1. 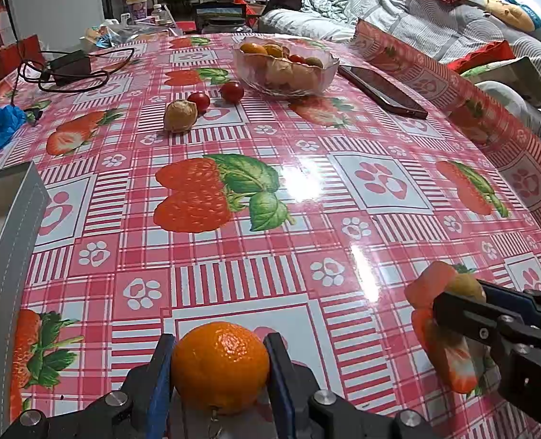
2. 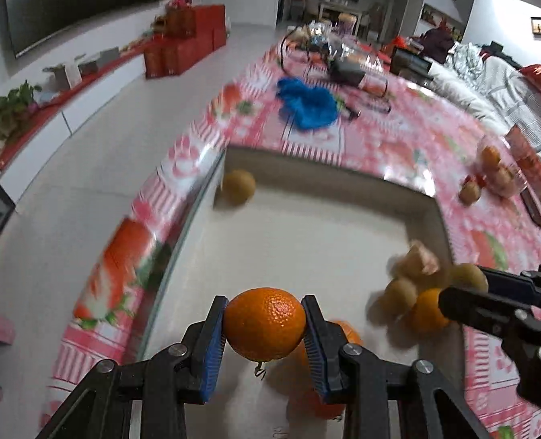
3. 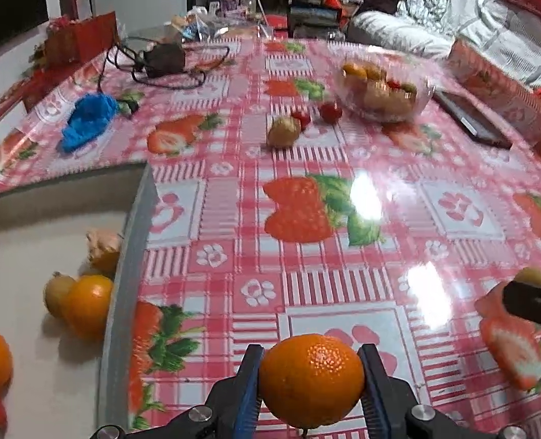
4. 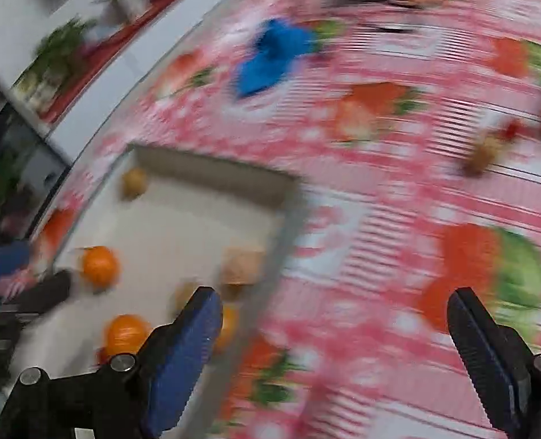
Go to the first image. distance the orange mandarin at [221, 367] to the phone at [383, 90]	41.1 cm.
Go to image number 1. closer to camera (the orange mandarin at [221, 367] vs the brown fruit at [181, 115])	The orange mandarin.
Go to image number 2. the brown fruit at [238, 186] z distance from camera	19.6 cm.
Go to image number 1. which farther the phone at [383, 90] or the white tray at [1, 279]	The phone.
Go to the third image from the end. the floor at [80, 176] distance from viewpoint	94.1 cm.
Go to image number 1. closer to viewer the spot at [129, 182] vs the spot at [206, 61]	The spot at [129, 182].
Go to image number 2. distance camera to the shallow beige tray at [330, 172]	20.9 cm.
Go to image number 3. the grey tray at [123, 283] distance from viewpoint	15.1 cm.
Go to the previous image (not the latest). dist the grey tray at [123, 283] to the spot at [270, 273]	8.7 cm.
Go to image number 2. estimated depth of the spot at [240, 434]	10.5 cm.
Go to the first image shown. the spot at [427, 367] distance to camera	11.9 cm.
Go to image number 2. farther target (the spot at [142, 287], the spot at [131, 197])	The spot at [131, 197].
